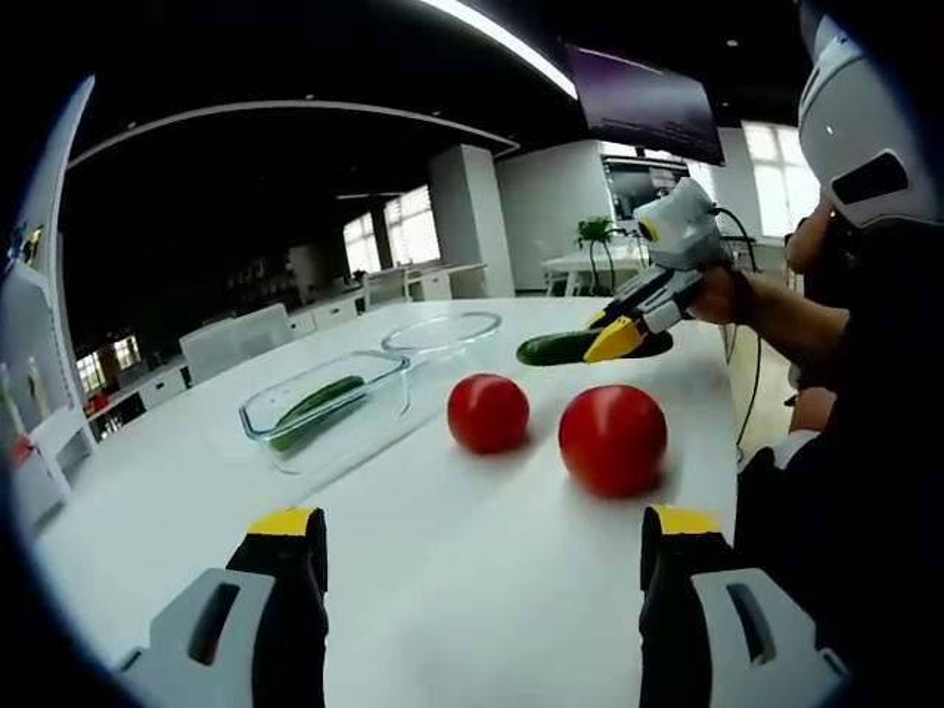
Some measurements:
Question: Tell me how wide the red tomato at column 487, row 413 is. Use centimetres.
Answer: Roughly 6.5 centimetres.

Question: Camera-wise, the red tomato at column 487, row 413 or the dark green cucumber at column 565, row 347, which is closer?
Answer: The red tomato is the nearer one.

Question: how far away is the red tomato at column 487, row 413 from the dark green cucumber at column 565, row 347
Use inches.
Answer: Roughly 4.3 inches in a straight line.

